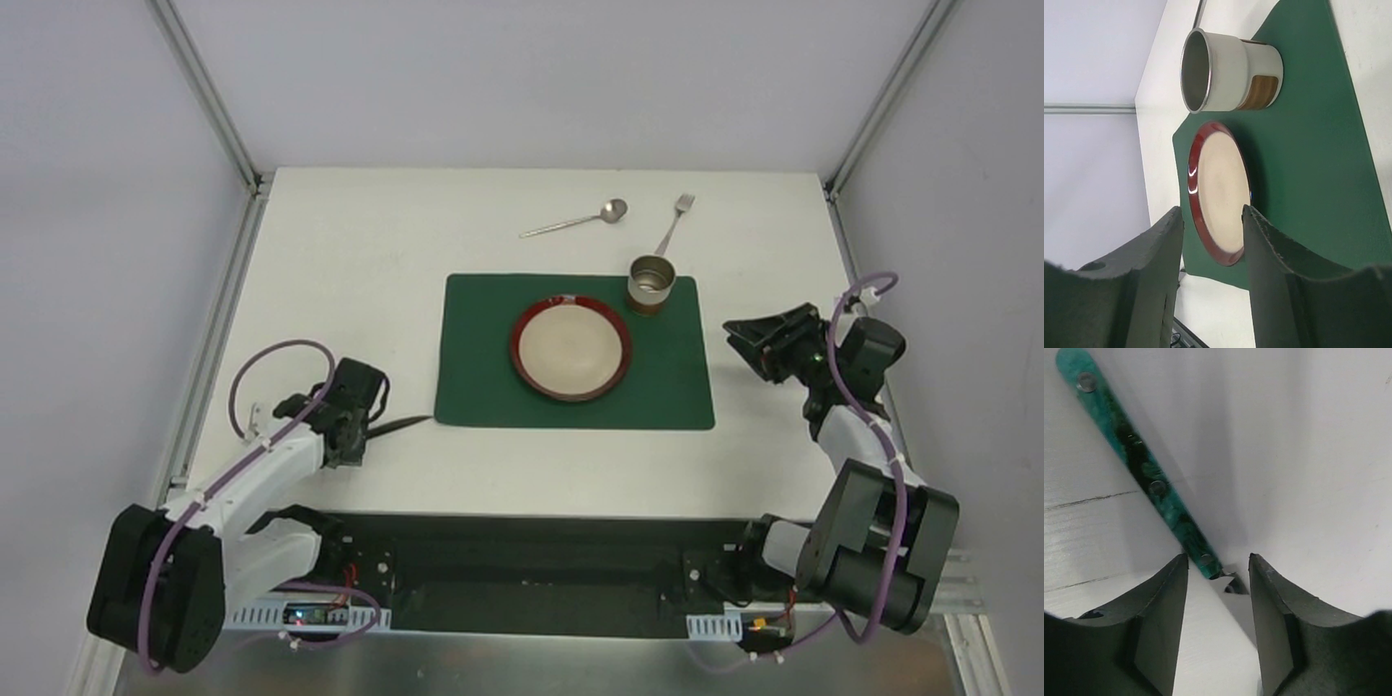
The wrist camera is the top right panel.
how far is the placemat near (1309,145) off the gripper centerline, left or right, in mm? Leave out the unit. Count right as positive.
86
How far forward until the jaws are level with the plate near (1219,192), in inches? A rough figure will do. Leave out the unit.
6
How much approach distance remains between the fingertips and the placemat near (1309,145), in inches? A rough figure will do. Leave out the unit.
4
